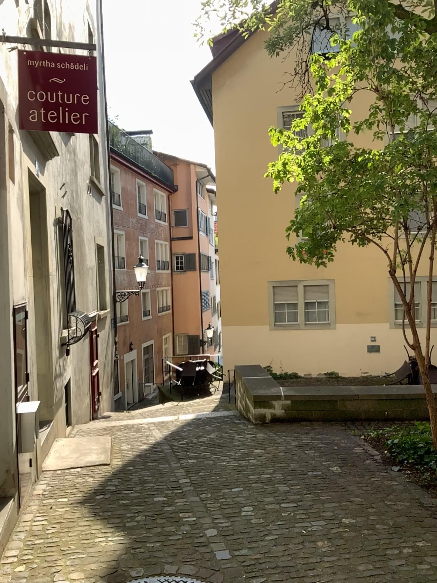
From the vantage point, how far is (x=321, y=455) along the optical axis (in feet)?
16.1

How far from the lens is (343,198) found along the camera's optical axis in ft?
14.3

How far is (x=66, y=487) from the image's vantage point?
161 inches

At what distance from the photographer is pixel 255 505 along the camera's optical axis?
3.64 metres

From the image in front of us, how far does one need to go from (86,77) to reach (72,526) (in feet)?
9.55

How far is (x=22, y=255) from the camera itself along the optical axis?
358 centimetres

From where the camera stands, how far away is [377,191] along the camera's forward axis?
3.90 m

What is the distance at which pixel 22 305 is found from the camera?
359 cm

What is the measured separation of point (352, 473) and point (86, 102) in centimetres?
368

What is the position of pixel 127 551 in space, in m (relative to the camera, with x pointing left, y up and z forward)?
(0.55, -1.57, 2.93)

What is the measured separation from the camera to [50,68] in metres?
2.89

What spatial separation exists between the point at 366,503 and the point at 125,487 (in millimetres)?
1934

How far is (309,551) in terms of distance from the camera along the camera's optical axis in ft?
9.51

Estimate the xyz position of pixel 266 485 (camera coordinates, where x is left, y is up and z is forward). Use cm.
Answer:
(-39, -163, 408)

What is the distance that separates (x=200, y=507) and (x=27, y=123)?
2.87m

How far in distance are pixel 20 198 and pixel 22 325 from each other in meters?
0.94

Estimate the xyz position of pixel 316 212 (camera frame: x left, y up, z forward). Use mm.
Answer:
(-961, 772, 4832)
